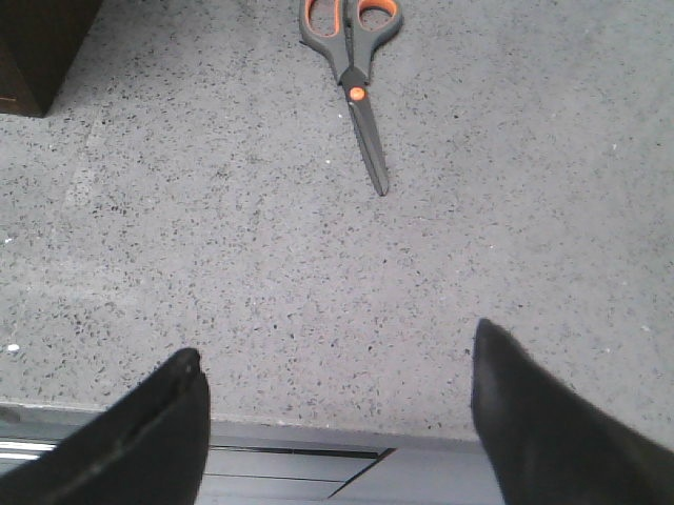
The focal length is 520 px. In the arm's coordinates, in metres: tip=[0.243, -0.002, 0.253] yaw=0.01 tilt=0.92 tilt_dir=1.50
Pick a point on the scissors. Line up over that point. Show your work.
Scissors: at (350, 47)
Going straight down, the gripper lands at: (317, 477)
Gap right in the image ≈ 0.022 m
Gap up in the image ≈ 0.285 m
Image right, in the arm's axes = (cos(yaw), sin(yaw)) = (cos(0.01), sin(0.01)) = (1.000, 0.010)
Image up, in the arm's axes = (-sin(yaw), cos(yaw)) = (-0.010, 1.000)
Move = gap right × image right + gap up × image up = 0.022 × (1.000, 0.010) + 0.285 × (-0.010, 1.000) = (0.019, 0.285) m
New position = tip + move = (0.243, -0.002) + (0.019, 0.285) = (0.262, 0.283) m
Distance to move = √(0.019² + 0.285²) = 0.286 m
Lined up before moving (within 0.02 m)? 0.286 ≥ 0.02, so no
